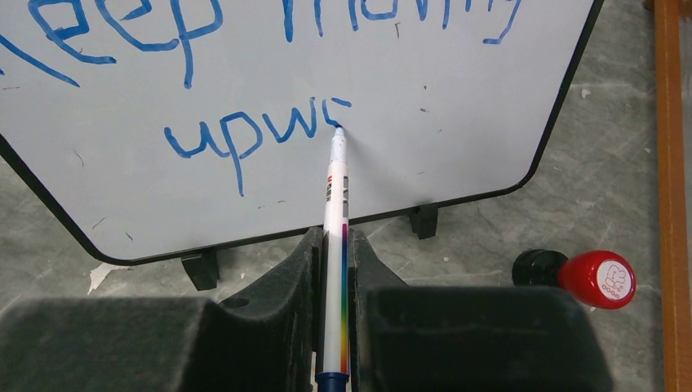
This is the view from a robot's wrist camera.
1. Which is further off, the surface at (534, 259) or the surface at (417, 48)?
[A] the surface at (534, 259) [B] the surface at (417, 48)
A
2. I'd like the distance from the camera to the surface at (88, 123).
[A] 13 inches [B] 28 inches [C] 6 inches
C
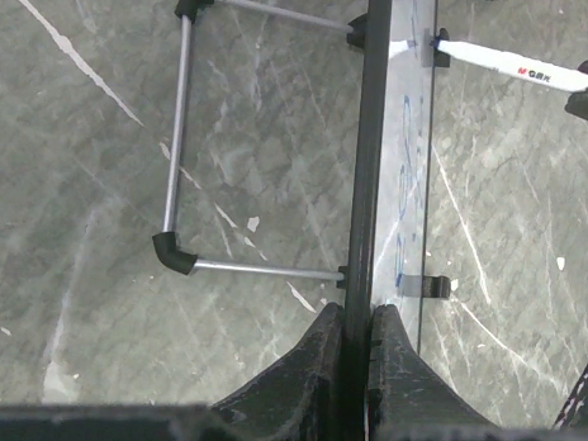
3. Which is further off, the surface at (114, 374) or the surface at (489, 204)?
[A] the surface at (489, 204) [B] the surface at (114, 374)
A
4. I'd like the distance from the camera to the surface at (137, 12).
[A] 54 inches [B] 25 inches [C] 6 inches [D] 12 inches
D
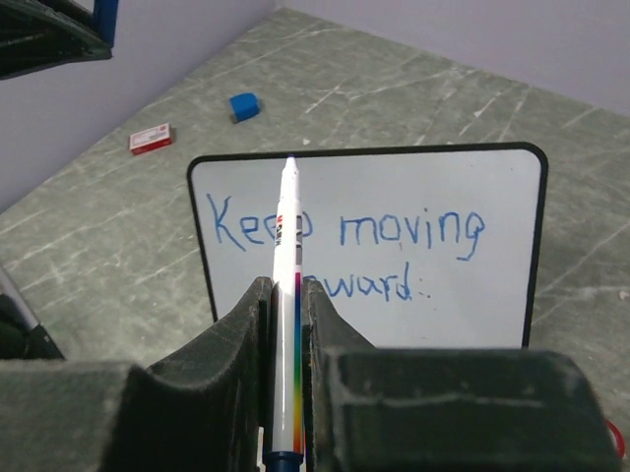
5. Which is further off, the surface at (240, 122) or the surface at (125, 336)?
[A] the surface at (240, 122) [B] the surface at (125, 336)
A
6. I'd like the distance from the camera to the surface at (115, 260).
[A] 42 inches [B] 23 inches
B
